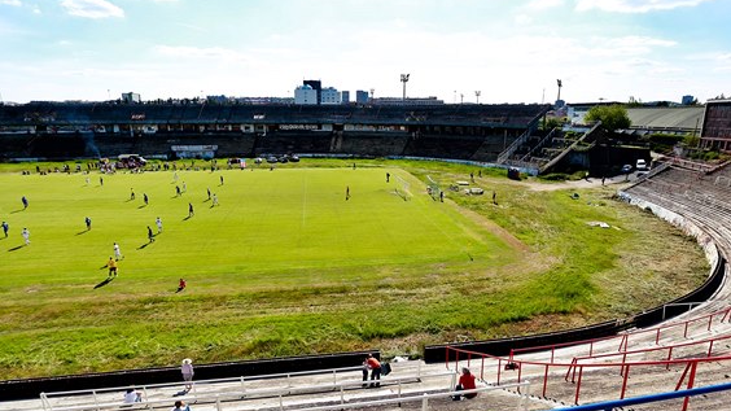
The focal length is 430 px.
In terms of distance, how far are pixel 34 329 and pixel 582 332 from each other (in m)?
22.9

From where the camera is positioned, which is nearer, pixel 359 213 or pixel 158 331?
pixel 158 331

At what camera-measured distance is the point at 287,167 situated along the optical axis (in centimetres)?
6910

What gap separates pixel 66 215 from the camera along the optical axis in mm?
36321

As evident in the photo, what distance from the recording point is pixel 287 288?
2200 cm

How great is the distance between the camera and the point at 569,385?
11.7 m

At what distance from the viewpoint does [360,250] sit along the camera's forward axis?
27629mm

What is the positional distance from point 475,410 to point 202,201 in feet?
121

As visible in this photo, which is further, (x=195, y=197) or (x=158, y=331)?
(x=195, y=197)

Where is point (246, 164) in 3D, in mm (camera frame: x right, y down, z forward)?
(-19909, -6934, 72638)

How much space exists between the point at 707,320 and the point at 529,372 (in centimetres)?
919

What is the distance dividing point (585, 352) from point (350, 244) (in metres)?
16.3

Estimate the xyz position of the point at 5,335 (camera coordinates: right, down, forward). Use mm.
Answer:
(-14921, 5394, 18036)

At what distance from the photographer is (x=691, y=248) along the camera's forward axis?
28.6 meters

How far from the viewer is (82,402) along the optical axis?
13.6 metres

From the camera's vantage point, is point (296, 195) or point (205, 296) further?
point (296, 195)

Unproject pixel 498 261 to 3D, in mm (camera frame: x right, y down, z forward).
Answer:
(8204, 3448, 26052)

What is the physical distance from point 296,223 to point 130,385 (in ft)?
66.2

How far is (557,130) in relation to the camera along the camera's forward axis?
73.6 metres

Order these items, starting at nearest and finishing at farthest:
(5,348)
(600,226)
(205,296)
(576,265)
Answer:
1. (5,348)
2. (205,296)
3. (576,265)
4. (600,226)

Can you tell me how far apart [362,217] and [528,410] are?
26.9m

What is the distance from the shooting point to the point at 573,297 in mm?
20992

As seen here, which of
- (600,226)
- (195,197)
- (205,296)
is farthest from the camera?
(195,197)
